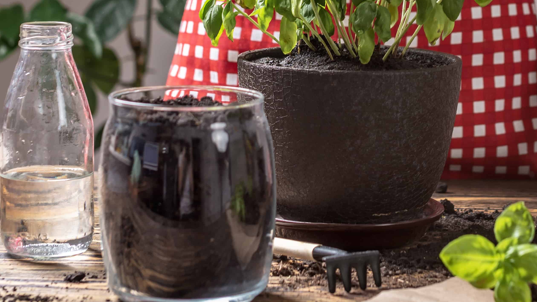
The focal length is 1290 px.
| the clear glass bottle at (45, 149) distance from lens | 0.97 metres |
